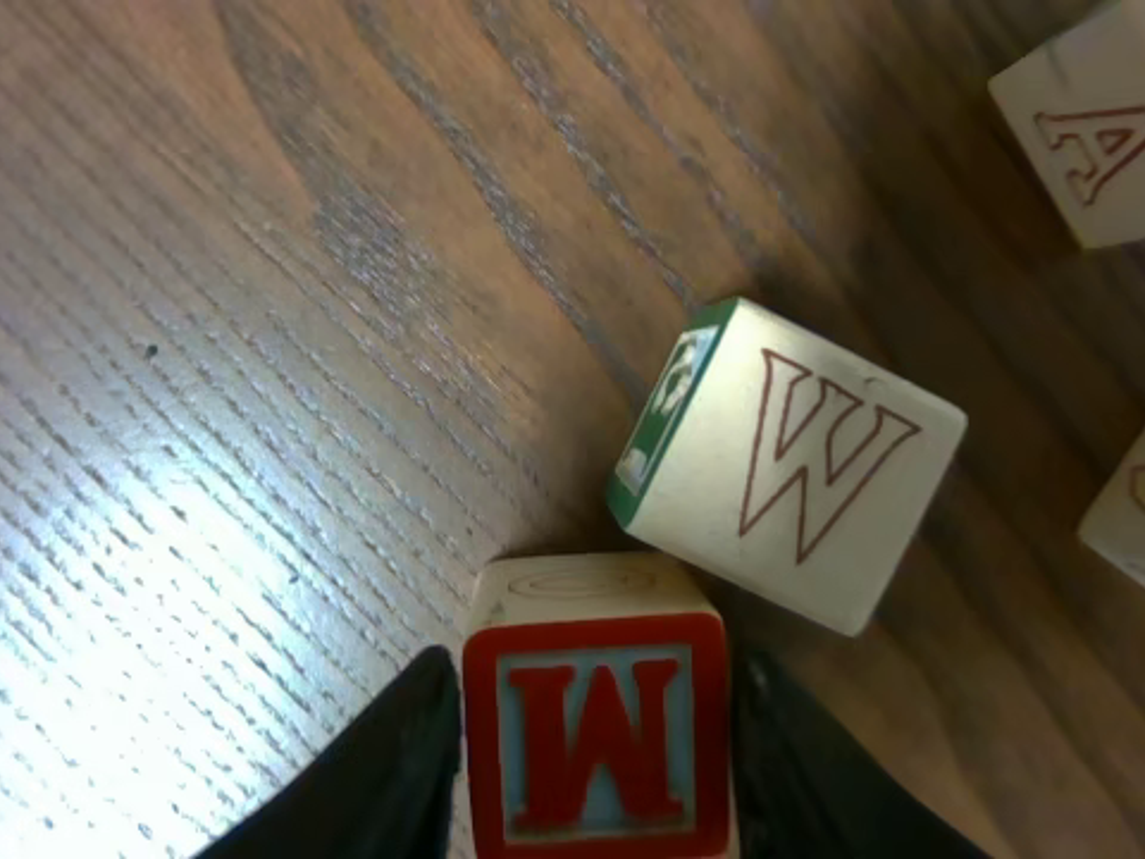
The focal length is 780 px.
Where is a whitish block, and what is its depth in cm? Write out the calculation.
Location: (785, 456)
Endpoints: (726, 575), (839, 349)
Size in pixels = √((839 − 726)² + (575 − 349)²) = 253 px
Physical size ≈ 2.8 cm
Depth = focal length × physical size ÷ size in pixels = 780 × 2.8 ÷ 253 = 8.6 cm
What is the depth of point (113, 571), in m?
0.112
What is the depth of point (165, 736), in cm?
11.5
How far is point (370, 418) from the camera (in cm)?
11.3
